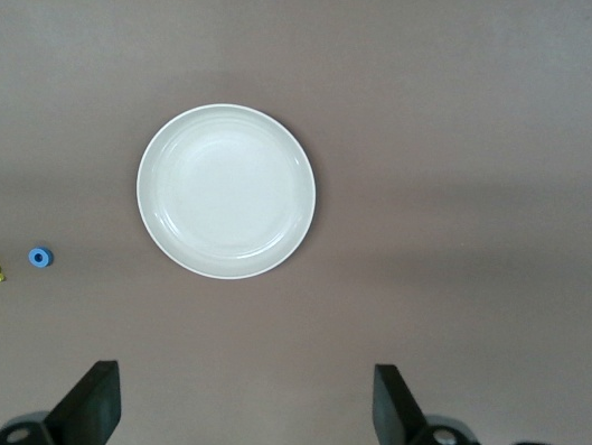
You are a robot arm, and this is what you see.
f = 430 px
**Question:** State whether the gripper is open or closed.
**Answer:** The gripper is open.

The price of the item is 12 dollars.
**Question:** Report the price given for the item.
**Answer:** The item's price is 12 dollars.

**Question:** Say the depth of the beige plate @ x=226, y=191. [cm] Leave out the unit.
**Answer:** 49.9

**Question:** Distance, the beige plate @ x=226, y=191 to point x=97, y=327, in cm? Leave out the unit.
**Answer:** 25.7

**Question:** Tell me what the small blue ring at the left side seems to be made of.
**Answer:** It seems to be made of plastic.

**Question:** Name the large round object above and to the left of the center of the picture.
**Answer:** A white plate

